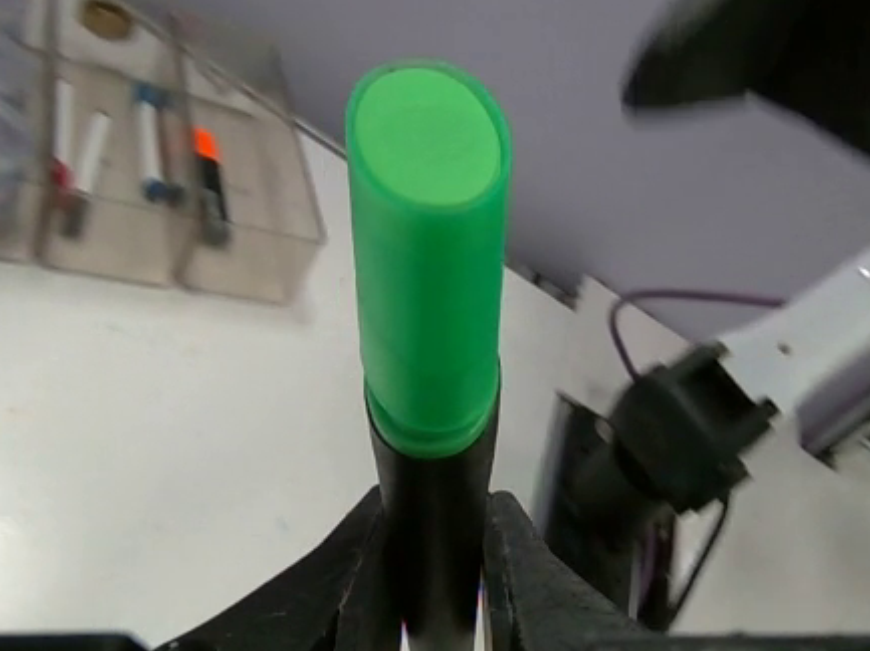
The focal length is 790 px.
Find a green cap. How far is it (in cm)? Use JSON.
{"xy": [430, 155], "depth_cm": 7.1}
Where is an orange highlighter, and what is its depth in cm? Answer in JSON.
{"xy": [215, 226], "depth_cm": 46.2}
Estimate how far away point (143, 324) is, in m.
0.462
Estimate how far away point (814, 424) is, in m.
0.804
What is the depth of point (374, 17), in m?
0.661
